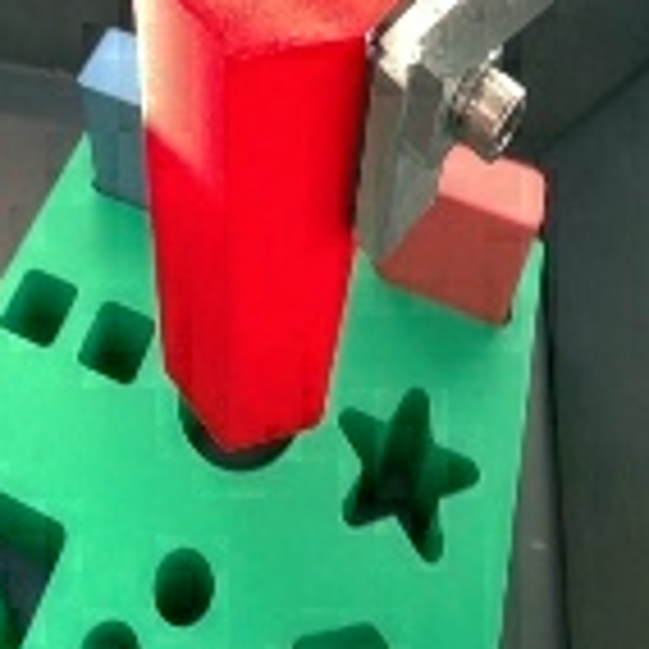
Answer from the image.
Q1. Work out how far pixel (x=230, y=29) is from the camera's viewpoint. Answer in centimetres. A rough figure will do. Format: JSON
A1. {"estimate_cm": 11}

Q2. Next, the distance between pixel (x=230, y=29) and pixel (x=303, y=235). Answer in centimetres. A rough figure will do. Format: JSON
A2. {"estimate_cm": 4}

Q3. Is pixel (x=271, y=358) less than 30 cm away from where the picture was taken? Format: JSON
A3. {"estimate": true}

